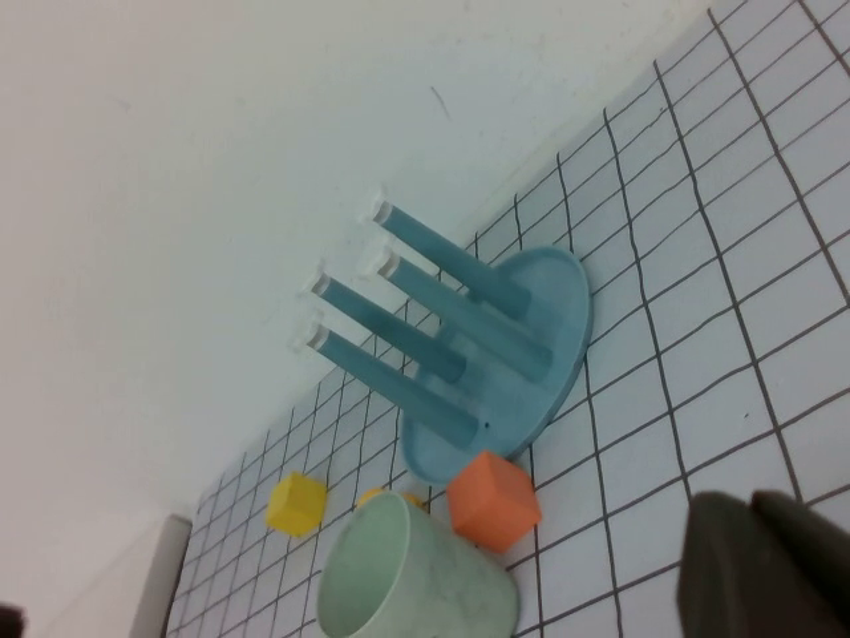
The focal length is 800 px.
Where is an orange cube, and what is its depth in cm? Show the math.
Pixel: (493, 500)
Opposite edges: (460, 472), (524, 536)
Size in the image = sqrt((524 - 460)^2 + (536 - 472)^2) = 91 px
Real size ≈ 4.7 cm
Distance = focal length * real size / size in the image = 800 * 4.7 / 91 = 41.3 cm
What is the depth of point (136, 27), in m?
0.552
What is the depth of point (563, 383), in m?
0.455
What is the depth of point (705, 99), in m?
0.492
